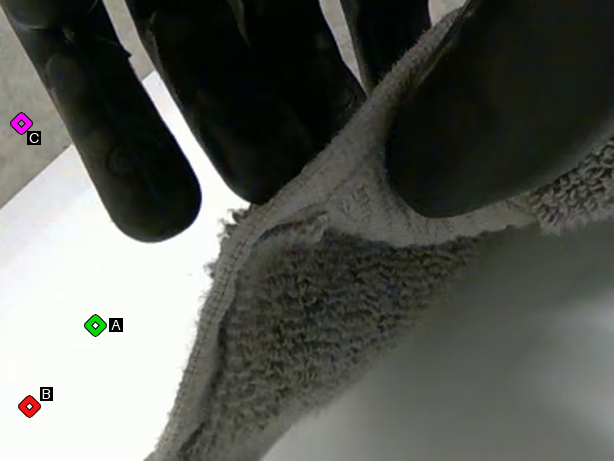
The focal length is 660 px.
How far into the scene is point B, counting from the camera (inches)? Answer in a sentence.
It's 12.3 inches away.
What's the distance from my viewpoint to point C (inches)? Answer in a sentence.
It's about 23.6 inches away.
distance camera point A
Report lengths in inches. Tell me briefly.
13.1 inches from the camera.
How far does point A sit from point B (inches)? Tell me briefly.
Best guess: 1.8 inches.
